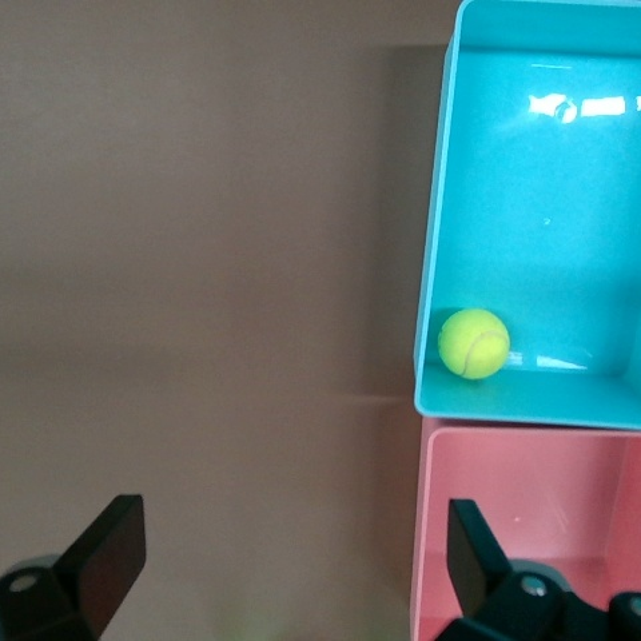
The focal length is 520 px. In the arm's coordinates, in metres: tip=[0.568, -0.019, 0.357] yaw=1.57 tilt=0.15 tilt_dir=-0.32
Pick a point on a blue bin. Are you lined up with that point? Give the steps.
Blue bin: at (596, 174)
Where the gripper would land: (336, 288)
Gap right in the image ≈ 0.241 m
Gap up in the image ≈ 0.106 m
Image right, in the arm's axes = (cos(yaw), sin(yaw)) = (cos(1.57), sin(1.57)) = (0.001, 1.000)
Image up, in the arm's axes = (-sin(yaw), cos(yaw)) = (-1.000, 0.001)
Move = gap right * image right + gap up * image up = 0.241 * (0.001, 1.000) + 0.106 * (-1.000, 0.001) = (-0.106, 0.241) m
New position = tip + move = (0.568, -0.019) + (-0.106, 0.241) = (0.462, 0.222) m
Length of the move = sqrt((-0.106)^2 + 0.241^2) = 0.263 m
Lined up (within 0.02 m)? 0.263 >= 0.02, so no
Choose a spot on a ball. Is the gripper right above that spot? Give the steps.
Ball: at (474, 337)
Where the gripper would land: (336, 288)
Gap right in the image ≈ 0.124 m
Gap up in the image ≈ -0.034 m
Image right, in the arm's axes = (cos(yaw), sin(yaw)) = (cos(1.57), sin(1.57)) = (0.001, 1.000)
Image up, in the arm's axes = (-sin(yaw), cos(yaw)) = (-1.000, 0.001)
Move = gap right * image right + gap up * image up = 0.124 * (0.001, 1.000) + (-0.034) * (-1.000, 0.001) = (0.034, 0.124) m
New position = tip + move = (0.568, -0.019) + (0.034, 0.124) = (0.602, 0.105) m
Length of the move = sqrt(0.034^2 + 0.124^2) = 0.129 m
Lined up (within 0.02 m)? 0.129 >= 0.02, so no
